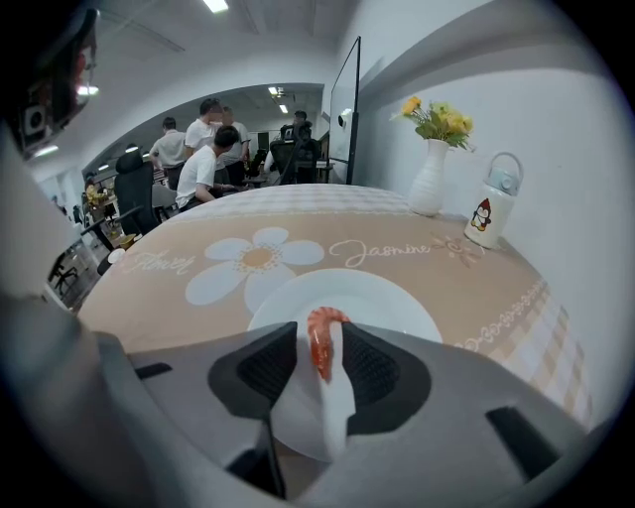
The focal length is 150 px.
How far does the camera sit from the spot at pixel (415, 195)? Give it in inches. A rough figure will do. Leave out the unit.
14
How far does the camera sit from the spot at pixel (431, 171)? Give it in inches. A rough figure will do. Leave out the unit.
12
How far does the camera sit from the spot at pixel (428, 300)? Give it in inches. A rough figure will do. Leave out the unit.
6
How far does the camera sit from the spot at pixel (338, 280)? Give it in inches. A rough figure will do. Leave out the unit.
6
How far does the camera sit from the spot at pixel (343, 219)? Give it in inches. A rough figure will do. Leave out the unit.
12
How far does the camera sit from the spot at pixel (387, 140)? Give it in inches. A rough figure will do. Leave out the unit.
37
